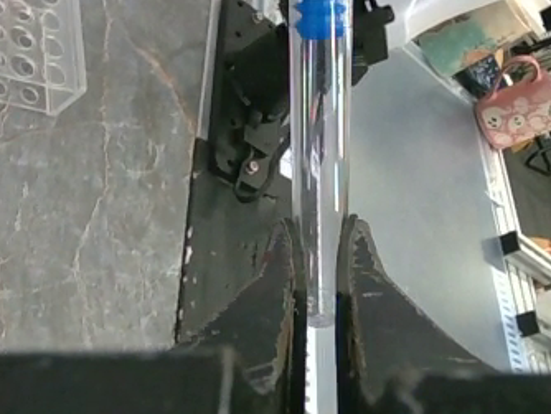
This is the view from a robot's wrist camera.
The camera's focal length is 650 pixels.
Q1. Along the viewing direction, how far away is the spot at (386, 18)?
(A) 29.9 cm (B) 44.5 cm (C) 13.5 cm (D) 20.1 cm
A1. B

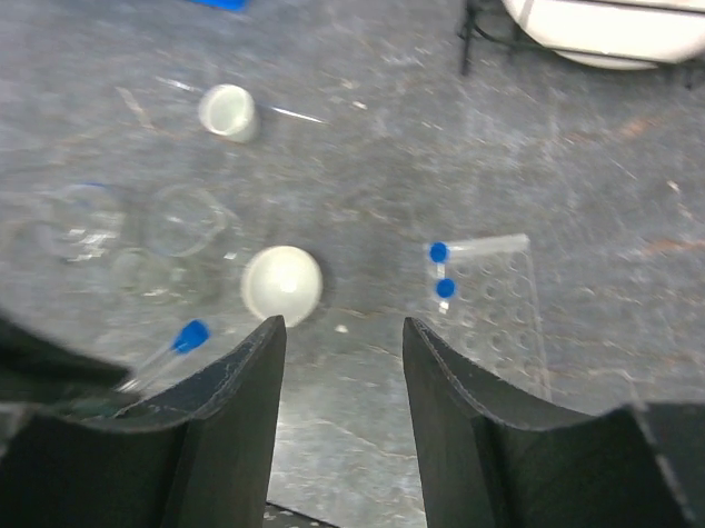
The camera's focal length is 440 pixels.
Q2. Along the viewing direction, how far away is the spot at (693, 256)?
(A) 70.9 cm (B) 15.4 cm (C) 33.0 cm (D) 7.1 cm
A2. C

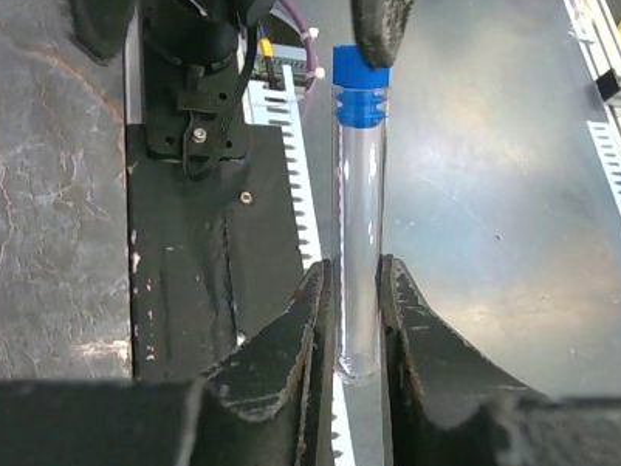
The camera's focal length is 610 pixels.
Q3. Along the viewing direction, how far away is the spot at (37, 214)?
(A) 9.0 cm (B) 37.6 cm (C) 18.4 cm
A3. B

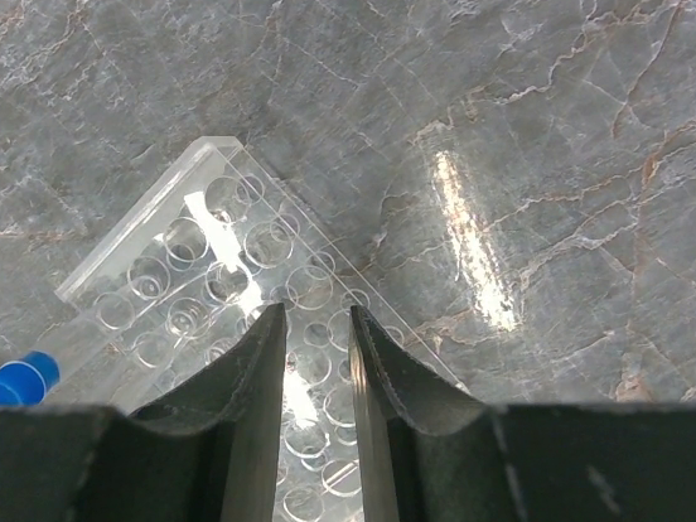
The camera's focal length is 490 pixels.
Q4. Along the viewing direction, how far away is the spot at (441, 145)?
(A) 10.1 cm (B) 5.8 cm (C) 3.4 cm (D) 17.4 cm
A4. D

